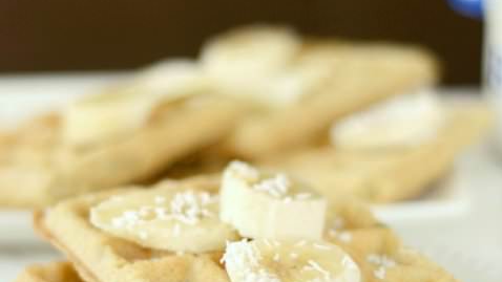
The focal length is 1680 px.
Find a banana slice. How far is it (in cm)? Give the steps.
Position in the image: (165, 220)
Edge pixels: (90, 212), (233, 230)
Size in pixels = sqrt((233 - 90)**2 + (230 - 212)**2) = 144 px
Physical size ~ 4.3 cm
Distance from the camera = focal length * physical size / size in pixels = 1680 * 4.3 / 144 = 50.2 cm
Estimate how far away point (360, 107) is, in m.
0.730
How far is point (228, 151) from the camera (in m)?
0.689
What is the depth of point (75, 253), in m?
0.502
